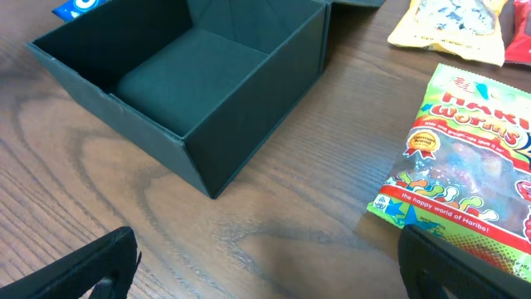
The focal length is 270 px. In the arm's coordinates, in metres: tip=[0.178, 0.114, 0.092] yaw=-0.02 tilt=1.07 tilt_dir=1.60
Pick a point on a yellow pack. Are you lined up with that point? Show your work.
Yellow pack: pixel (452, 26)
Where the gripper would land if lowered vertically: (276, 293)
Offset right in the image ≈ 0.197 m
Offset up in the image ≈ 0.252 m
Image right, in the arm's axes = (cos(yaw), sin(yaw)) = (cos(-0.02), sin(-0.02)) = (1.000, -0.020)
Image up, in the arm's axes = (-sin(yaw), cos(yaw)) = (0.020, 1.000)
Move = offset right × image right + offset up × image up = 0.197 × (1.000, -0.020) + 0.252 × (0.020, 1.000) = (0.202, 0.248) m
New position = tip + move = (0.178, 0.114) + (0.202, 0.248) = (0.380, 0.362) m
Length of the move = √(0.202² + 0.248²) = 0.320 m
Lined up (within 0.02 m)? 0.320 ≥ 0.02, so no
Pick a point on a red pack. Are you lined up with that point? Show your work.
Red pack: pixel (515, 55)
Where the gripper would land if lowered vertically: (276, 293)
Offset right in the image ≈ 0.244 m
Offset up in the image ≈ 0.209 m
Image right, in the arm's axes = (cos(yaw), sin(yaw)) = (cos(-0.02), sin(-0.02)) = (1.000, -0.020)
Image up, in the arm's axes = (-sin(yaw), cos(yaw)) = (0.020, 1.000)
Move = offset right × image right + offset up × image up = 0.244 × (1.000, -0.020) + 0.209 × (0.020, 1.000) = (0.248, 0.204) m
New position = tip + move = (0.178, 0.114) + (0.248, 0.204) = (0.426, 0.318) m
Length of the move = √(0.248² + 0.204²) = 0.321 m
Lined up (within 0.02 m)? 0.321 ≥ 0.02, so no
